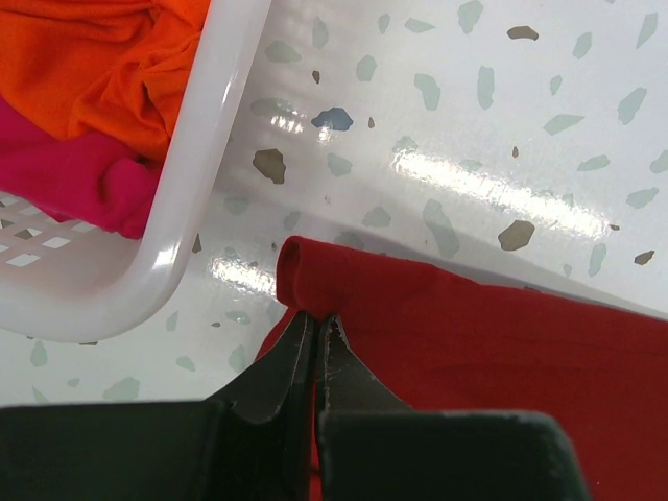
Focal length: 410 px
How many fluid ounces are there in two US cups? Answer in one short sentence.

There are 16 US fluid ounces in two US cups.

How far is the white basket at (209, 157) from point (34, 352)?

21.5 centimeters

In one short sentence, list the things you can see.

I can see a white basket holding orange and pink fabric, a dark red cloth, my black gripper and a speckled surface.

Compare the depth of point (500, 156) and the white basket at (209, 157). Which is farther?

point (500, 156)

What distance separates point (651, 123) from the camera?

19.3 centimeters

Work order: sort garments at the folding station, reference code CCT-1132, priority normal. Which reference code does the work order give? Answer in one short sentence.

The reference code is CCT-1132.

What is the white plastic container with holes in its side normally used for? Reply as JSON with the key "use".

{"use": "holding and carrying laundry or other household items"}

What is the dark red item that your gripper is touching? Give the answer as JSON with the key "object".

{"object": "a piece of cloth"}

